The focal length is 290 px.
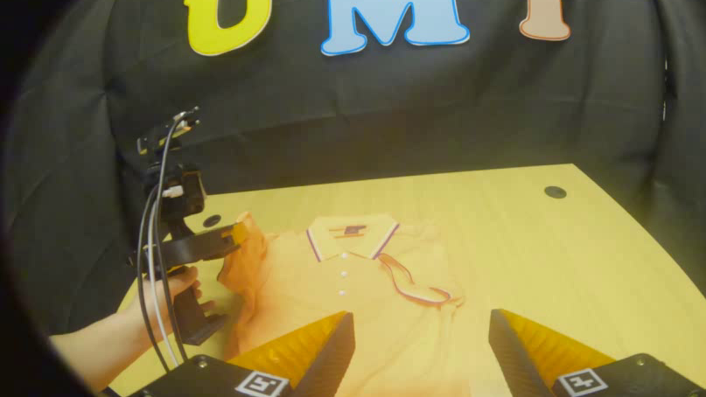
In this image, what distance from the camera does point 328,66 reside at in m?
0.585

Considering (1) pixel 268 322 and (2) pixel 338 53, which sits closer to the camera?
(1) pixel 268 322

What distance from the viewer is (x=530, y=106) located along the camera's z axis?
0.538m

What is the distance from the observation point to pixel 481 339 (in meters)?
0.280

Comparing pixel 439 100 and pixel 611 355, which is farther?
pixel 439 100

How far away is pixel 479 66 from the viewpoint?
51.9 cm

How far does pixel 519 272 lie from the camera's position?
354 mm

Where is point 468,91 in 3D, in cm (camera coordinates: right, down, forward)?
(25.2, -28.3, 55.7)

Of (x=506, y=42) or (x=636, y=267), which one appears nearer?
(x=636, y=267)

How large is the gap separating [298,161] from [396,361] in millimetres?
584

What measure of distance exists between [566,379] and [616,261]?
1.441 ft

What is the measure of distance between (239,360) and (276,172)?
2.281 ft

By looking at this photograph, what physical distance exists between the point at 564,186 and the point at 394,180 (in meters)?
0.412

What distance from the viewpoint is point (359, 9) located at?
0.497 m

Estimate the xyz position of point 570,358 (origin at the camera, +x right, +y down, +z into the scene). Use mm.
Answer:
(80, 74, 67)

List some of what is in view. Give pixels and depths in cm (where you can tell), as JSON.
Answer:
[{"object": "sleeve", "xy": [248, 252]}, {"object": "wooden table", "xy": [559, 268], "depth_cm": 33.3}, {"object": "orange polo shirt", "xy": [350, 288], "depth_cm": 40.1}]

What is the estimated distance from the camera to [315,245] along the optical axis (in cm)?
49.6

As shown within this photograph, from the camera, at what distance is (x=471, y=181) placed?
0.598 meters
